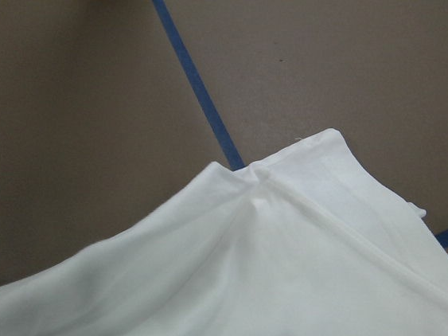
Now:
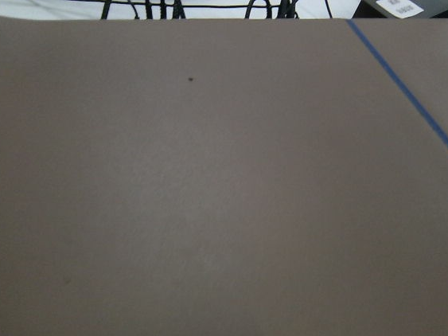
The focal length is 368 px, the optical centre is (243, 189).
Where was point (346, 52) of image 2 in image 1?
out of view
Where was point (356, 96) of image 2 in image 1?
out of view
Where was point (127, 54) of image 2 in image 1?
out of view
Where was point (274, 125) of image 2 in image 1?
out of view
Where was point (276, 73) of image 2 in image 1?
out of view
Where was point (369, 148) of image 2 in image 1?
out of view
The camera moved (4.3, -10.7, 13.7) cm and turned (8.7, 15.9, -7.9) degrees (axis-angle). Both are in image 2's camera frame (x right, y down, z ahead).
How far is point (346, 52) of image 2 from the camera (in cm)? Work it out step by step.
Match in image 1: out of view, so can't triangulate
Depth by eye ≈ 38.4 cm
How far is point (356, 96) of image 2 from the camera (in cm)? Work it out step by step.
Match in image 1: out of view, so can't triangulate
Depth by eye ≈ 34.4 cm
